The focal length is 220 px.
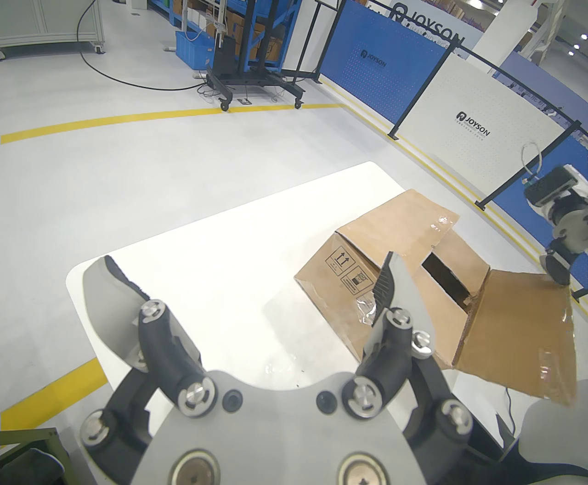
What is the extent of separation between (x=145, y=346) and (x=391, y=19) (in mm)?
3698

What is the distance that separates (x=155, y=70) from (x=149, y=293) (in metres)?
2.686

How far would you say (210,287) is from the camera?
0.384 m

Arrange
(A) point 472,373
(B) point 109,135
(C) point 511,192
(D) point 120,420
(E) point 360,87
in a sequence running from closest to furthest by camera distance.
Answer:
(D) point 120,420, (A) point 472,373, (B) point 109,135, (C) point 511,192, (E) point 360,87

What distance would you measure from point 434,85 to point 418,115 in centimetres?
33.7

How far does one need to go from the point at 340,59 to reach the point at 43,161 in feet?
11.495

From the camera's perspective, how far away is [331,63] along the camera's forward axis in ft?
9.904

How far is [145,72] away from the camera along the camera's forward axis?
1.964 metres

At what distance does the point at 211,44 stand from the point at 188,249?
295.2 centimetres

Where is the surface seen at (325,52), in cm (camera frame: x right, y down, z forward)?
(63.0, -276.9, 300.1)

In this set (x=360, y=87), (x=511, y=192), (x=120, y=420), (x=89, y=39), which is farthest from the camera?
(x=360, y=87)

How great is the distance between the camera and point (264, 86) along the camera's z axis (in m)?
2.600

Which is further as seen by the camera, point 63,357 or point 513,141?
point 513,141

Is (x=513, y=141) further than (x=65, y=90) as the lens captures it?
Yes

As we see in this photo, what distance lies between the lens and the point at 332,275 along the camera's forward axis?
36.0cm

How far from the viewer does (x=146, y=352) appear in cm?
7.6

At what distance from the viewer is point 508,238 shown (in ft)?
7.561

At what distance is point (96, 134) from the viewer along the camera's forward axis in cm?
132.5

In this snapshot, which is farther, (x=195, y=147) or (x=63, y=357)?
(x=195, y=147)

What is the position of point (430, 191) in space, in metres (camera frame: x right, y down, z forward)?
(1.616, -0.595, 2.323)

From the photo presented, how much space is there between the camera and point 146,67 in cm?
203.7

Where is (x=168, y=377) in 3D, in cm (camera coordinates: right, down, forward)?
(-3.7, 4.3, 7.0)

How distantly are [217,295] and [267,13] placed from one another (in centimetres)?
308.1
